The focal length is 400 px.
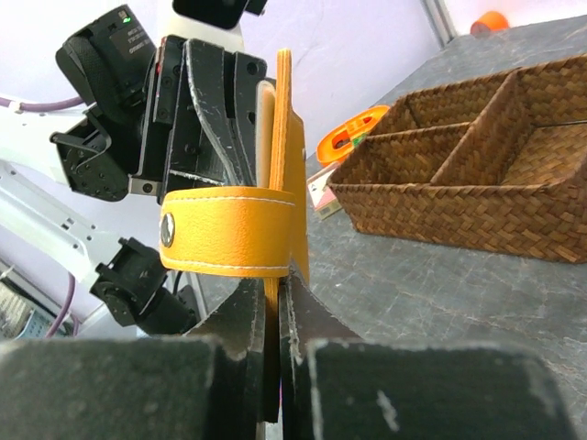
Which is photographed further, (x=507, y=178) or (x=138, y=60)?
(x=507, y=178)

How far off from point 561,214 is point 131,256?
452 mm

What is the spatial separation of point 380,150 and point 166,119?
33.6 cm

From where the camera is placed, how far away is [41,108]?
361 mm

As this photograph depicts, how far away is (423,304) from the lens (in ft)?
1.194

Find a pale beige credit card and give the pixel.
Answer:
(263,128)

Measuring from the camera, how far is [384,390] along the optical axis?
0.103 feet

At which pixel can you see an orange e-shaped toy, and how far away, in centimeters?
[350, 132], 67.7 centimeters

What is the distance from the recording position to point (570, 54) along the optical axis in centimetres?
53.7

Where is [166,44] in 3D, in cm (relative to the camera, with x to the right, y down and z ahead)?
(-7.2, -10.0, 22.2)

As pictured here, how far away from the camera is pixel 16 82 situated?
25.33 inches

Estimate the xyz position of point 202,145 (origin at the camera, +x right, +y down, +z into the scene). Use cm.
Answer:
(-5.4, -4.4, 23.1)

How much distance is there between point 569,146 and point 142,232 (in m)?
0.710

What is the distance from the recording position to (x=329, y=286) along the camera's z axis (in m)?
0.457

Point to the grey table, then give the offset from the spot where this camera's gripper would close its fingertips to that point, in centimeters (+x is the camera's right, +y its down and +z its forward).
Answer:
[460,321], offset (14.5, 6.6, 18.1)

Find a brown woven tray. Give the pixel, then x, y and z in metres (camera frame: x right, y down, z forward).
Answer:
[487,211], at (0.158, -0.007, 0.329)

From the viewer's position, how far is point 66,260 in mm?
465

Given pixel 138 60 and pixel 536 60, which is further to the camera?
pixel 536 60

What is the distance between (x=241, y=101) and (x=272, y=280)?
14.3 centimetres

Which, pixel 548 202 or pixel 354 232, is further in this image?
pixel 354 232

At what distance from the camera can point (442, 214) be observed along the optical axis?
0.366m
